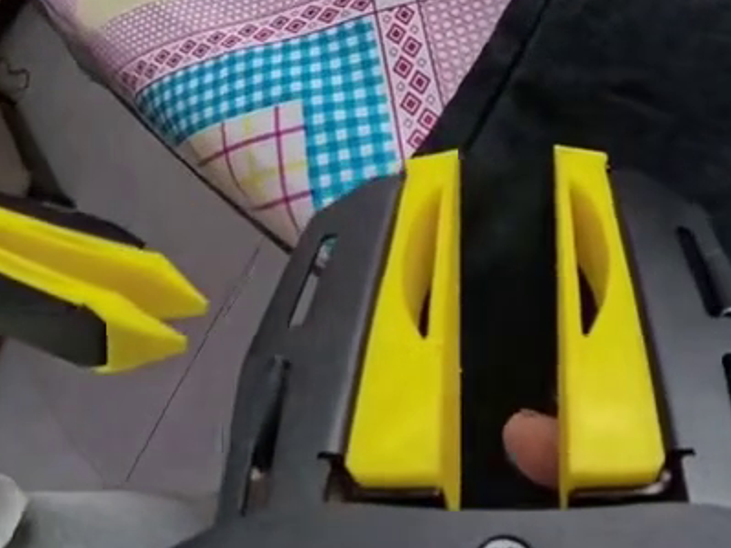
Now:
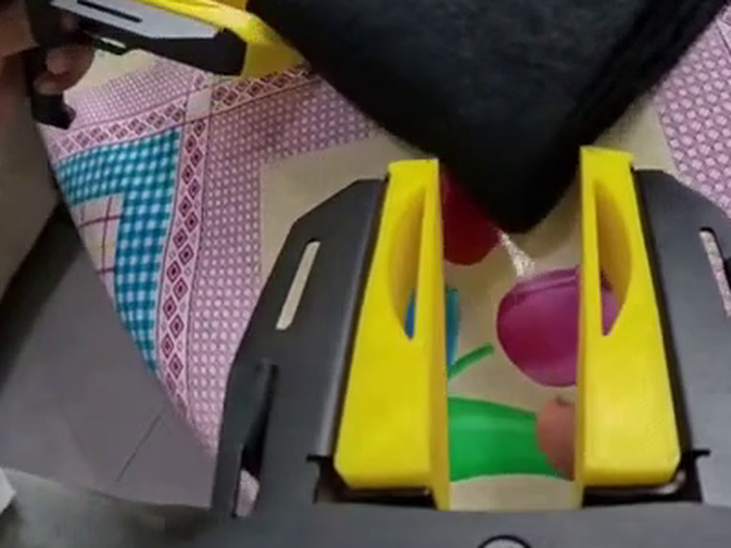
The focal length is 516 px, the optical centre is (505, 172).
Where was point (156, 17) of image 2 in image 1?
moved
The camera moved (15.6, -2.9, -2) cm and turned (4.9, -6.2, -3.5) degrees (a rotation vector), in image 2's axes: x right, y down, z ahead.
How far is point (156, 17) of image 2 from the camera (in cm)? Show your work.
In image 1: it moved, so can't triangulate
Depth: about 19.0 cm
